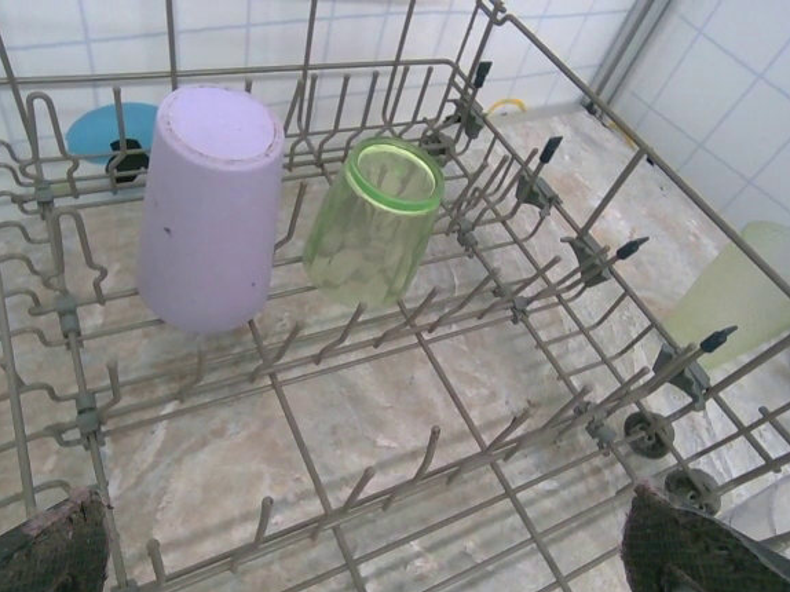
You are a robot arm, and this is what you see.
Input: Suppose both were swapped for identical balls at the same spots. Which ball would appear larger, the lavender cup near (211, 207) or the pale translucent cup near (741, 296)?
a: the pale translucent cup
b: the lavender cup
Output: b: the lavender cup
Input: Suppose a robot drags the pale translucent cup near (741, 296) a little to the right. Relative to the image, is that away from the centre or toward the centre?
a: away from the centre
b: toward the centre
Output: a: away from the centre
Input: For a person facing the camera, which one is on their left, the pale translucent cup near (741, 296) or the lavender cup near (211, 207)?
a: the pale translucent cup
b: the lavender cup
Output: a: the pale translucent cup
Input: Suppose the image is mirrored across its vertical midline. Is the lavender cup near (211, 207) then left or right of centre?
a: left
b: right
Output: b: right
